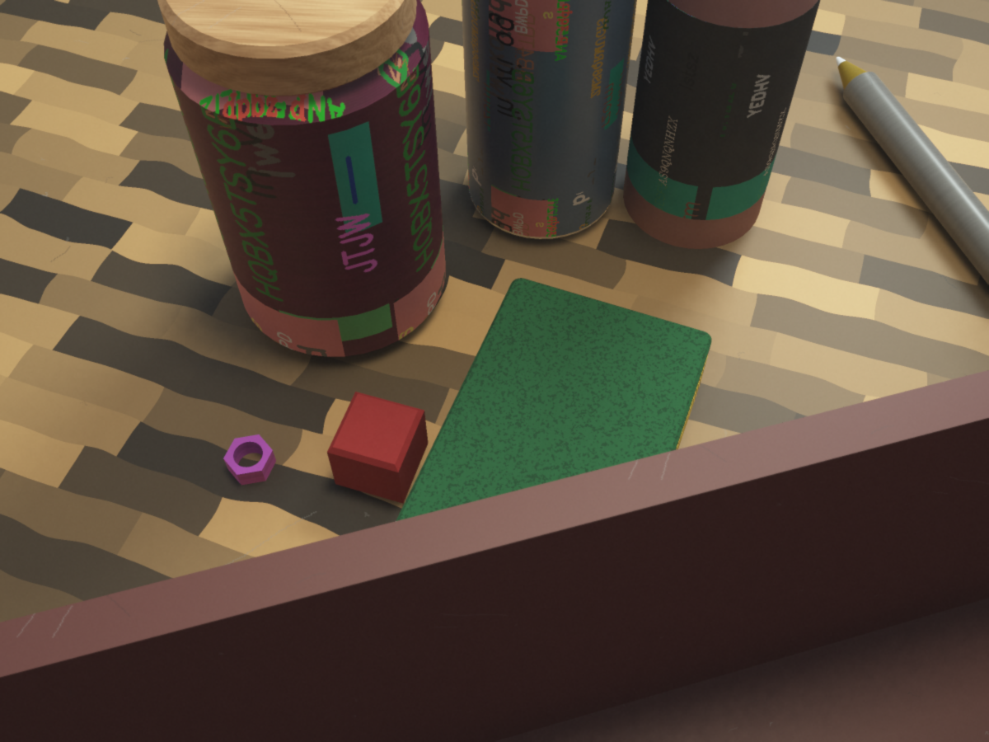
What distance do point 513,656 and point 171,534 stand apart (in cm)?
13.2

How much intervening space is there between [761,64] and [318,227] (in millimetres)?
137

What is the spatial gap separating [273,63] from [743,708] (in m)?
0.202

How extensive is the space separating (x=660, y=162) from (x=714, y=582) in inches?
6.66

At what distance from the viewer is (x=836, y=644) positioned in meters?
0.293

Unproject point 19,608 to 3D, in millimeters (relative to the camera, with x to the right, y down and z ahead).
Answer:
(-135, 67, 304)

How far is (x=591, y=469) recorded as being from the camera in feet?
0.982

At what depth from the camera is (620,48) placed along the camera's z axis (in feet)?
1.052

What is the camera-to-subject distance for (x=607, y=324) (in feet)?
1.076

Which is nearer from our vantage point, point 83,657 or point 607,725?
point 83,657

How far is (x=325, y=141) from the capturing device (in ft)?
0.885

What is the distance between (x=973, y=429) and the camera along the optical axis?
199mm

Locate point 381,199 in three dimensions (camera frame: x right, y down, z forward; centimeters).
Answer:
(-3.1, -4.7, 29.5)

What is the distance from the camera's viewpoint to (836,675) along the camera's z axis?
28.8 centimetres

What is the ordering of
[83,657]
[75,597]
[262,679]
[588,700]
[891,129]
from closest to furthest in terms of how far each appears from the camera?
[83,657], [262,679], [588,700], [75,597], [891,129]

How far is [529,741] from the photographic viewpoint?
279 mm

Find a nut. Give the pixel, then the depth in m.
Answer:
(244, 449), 0.329 m

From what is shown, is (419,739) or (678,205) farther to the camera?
(678,205)
